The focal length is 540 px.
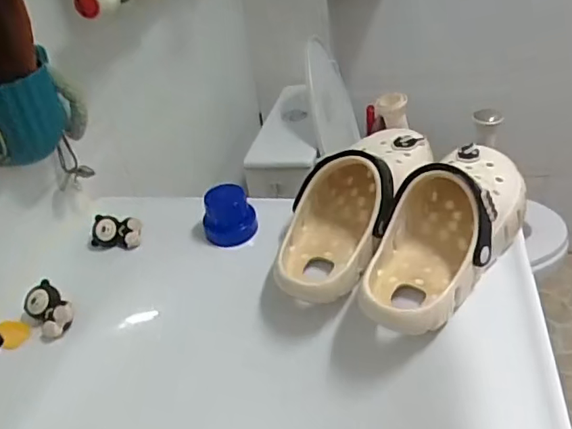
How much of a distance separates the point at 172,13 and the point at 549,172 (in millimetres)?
1171

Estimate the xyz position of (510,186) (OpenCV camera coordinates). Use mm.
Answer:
(225, -28, 541)

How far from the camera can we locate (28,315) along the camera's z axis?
52.4 cm

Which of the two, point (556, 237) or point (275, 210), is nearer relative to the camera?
point (275, 210)

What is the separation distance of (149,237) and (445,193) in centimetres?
34.5

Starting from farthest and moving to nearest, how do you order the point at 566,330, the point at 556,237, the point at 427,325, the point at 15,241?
the point at 566,330 → the point at 556,237 → the point at 15,241 → the point at 427,325

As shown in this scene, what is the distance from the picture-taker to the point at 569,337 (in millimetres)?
1495

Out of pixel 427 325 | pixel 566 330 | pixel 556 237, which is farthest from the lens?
pixel 566 330

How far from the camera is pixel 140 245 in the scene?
0.628m

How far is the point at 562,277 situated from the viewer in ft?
5.468

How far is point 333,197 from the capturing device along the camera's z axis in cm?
63.6

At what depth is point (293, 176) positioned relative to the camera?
41.41 inches

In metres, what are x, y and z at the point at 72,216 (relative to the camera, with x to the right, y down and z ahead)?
(-0.262, 0.002, 0.660)

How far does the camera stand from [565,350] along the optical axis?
1.460 meters

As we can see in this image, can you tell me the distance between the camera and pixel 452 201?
1.957ft

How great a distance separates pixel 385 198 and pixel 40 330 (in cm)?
35.5

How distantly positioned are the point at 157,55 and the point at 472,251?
768 mm

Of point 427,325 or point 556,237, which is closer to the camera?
point 427,325

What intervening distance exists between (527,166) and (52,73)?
138.5 cm

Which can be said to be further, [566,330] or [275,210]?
[566,330]

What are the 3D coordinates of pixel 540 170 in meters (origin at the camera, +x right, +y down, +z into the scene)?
(0.746, -0.130, 1.581)

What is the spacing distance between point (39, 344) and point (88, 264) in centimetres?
12.2

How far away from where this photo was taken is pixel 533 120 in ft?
4.485
